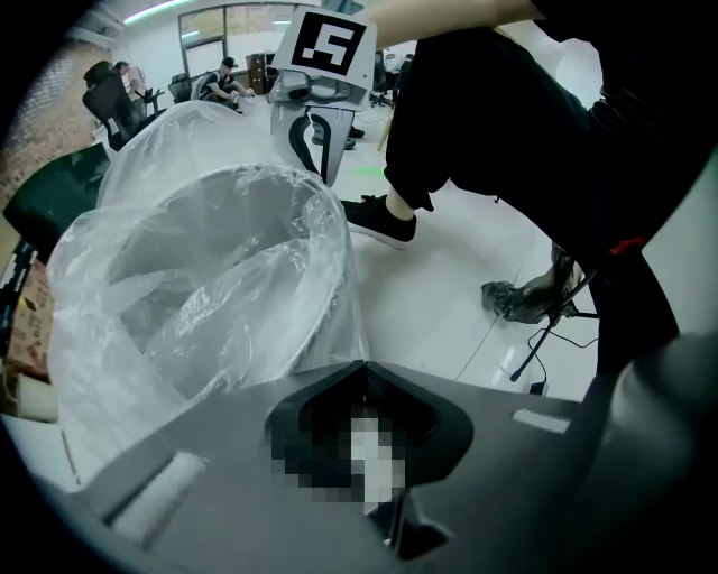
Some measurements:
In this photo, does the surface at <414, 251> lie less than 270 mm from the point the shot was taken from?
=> no
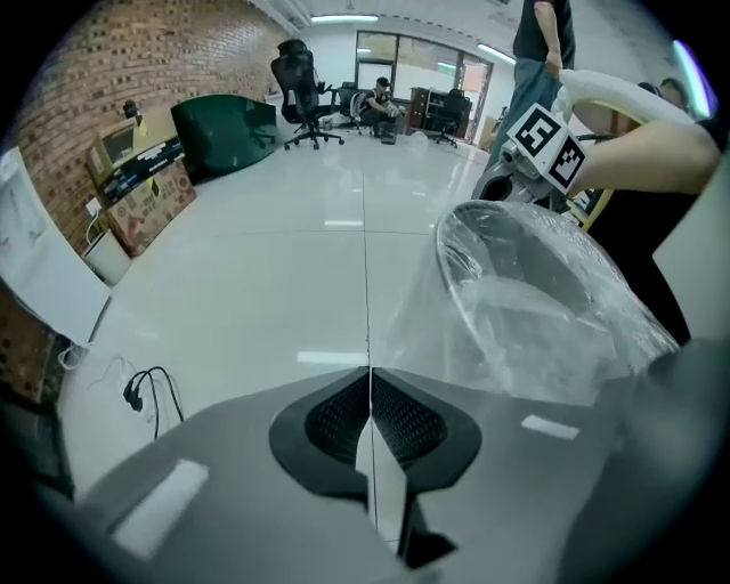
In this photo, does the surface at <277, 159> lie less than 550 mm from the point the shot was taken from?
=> no
